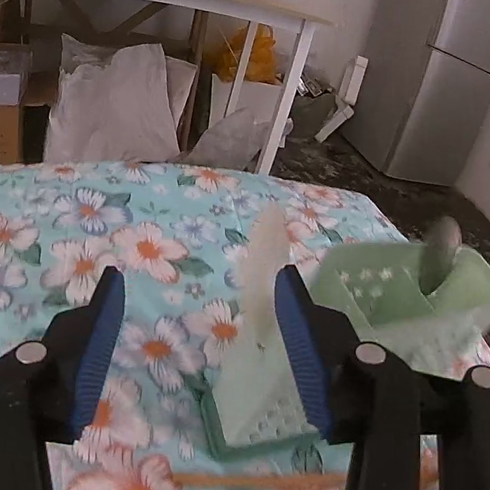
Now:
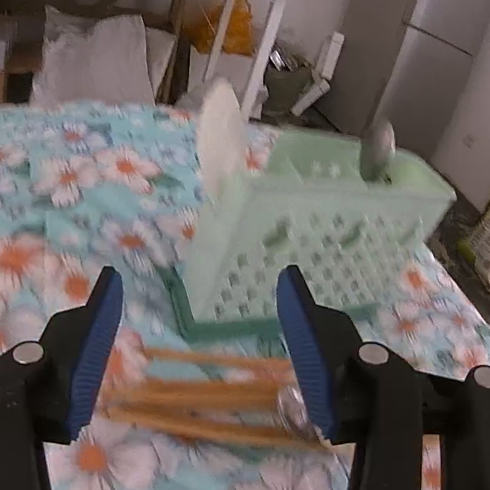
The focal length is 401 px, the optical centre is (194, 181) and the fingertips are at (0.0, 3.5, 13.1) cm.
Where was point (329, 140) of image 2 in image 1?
[381, 242]
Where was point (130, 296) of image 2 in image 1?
[156, 417]
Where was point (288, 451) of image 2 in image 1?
out of view
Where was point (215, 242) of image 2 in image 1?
[257, 384]
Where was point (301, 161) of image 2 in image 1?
[350, 270]
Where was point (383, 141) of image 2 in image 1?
[448, 244]
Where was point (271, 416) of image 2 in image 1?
out of view
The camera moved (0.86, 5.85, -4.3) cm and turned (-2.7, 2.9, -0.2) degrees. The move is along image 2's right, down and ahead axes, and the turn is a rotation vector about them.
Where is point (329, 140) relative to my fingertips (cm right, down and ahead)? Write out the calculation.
Same point in image 1: (381, 242)
Lens distortion: too large to triangulate
Estimated depth ≈ 27.6 cm
Right of the camera ≈ 9.7 cm
Down from the camera ≈ -2.9 cm
Offset = (right, down, depth) - fingertips = (9.7, -2.9, 27.6) - (0.0, 3.5, 13.1) = (9.7, -6.4, 14.5) cm
Would the fingertips close on that exact spot? no
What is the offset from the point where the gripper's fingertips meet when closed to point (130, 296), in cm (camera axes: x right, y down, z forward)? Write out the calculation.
Same point in image 1: (156, 417)
Lens distortion: too large to triangulate
Estimated depth ≈ 27.1 cm
Right of the camera ≈ -4.5 cm
Down from the camera ≈ 8.1 cm
Offset = (right, down, depth) - fingertips = (-4.5, 8.1, 27.1) - (0.0, 3.5, 13.1) = (-4.5, 4.6, 14.0) cm
Would the fingertips close on that exact spot? no
